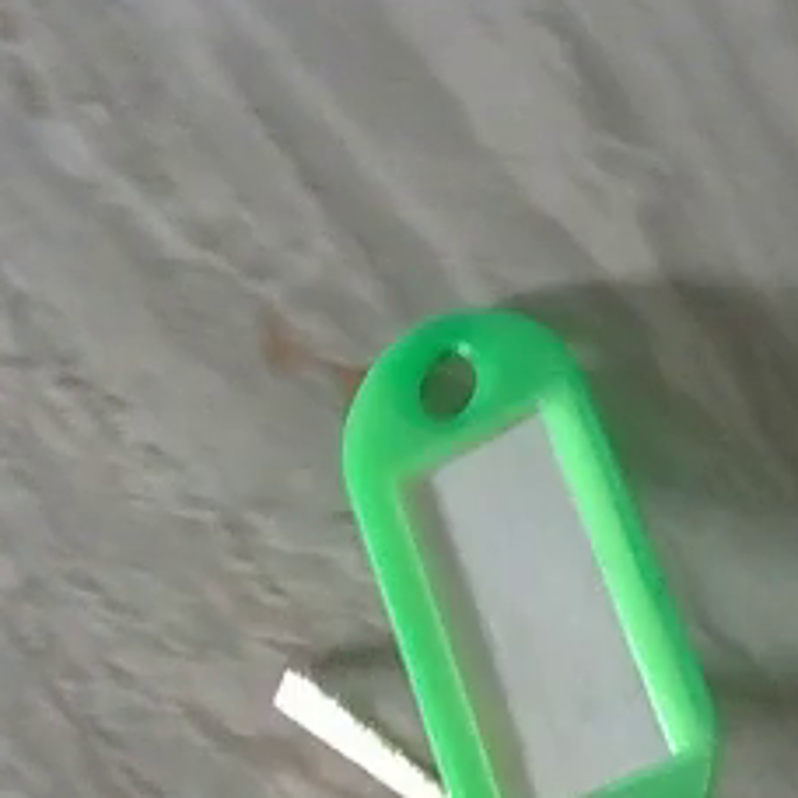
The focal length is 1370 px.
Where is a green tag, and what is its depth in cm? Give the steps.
Location: (540, 635)
Edge pixels: (400, 652), (652, 555)
Apparent size = √((652 - 400)² + (652 - 555)²) = 270 px
Physical size ≈ 2.1 cm
Distance = focal length × physical size / apparent size = 1370 × 2.1 / 270 = 10.7 cm
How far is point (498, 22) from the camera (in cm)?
11.2
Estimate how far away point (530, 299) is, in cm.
11.5
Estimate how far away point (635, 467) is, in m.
0.116
